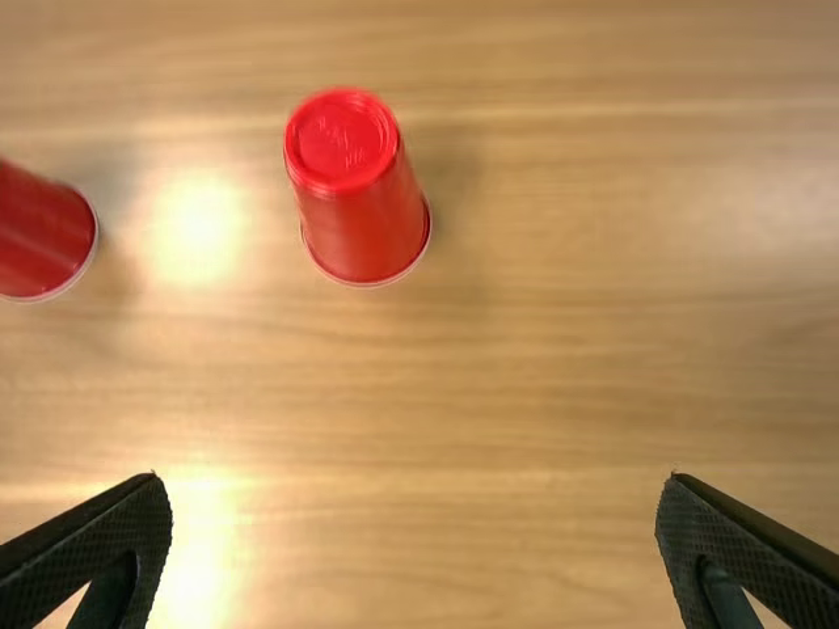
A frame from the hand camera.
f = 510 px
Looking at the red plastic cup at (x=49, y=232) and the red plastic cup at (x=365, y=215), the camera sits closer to the red plastic cup at (x=365, y=215).
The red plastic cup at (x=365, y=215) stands 11.5 cm high.
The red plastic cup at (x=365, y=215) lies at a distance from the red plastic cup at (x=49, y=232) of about 23.4 cm.
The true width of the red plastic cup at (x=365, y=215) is 6.9 cm.
